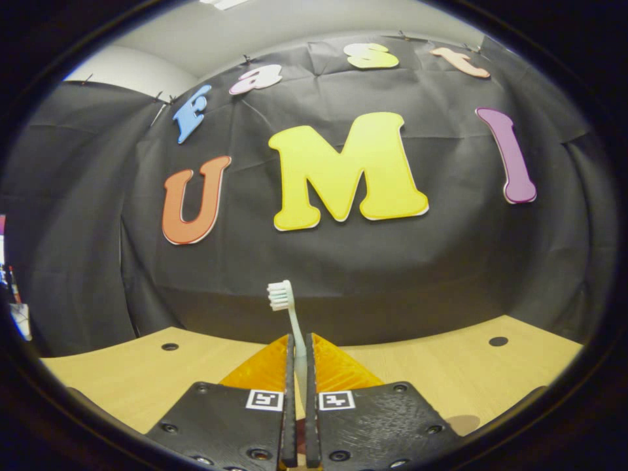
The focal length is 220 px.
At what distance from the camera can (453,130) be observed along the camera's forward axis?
15.05 inches

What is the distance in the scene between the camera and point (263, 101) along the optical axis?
22.58 inches

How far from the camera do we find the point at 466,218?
1.239ft

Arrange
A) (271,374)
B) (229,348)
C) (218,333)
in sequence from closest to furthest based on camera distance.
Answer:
(271,374)
(229,348)
(218,333)

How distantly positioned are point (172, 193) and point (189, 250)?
275mm

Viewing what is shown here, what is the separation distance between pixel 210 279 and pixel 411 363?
593 mm

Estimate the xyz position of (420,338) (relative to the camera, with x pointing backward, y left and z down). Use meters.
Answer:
(-0.453, -0.297, 0.316)

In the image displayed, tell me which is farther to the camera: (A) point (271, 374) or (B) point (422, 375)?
(B) point (422, 375)

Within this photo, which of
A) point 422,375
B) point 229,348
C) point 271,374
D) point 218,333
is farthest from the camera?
point 218,333

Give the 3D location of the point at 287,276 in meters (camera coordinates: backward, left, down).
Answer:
(-0.495, 0.064, 0.113)

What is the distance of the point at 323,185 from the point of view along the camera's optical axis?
48.9 centimetres

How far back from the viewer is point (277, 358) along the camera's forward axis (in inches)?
3.93

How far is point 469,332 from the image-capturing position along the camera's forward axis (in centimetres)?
39.0

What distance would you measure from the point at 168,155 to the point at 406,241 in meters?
0.984

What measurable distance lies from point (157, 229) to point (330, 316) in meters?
0.714

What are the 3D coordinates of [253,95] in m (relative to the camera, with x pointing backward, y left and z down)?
(-0.591, 0.218, -0.604)

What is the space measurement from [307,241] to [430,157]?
0.380 m

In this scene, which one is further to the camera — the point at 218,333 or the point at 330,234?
the point at 218,333

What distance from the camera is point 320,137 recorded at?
498mm

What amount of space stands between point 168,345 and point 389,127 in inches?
38.36

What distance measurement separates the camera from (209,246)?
565 mm

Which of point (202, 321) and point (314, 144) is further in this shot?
point (202, 321)

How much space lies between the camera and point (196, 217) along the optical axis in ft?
1.952
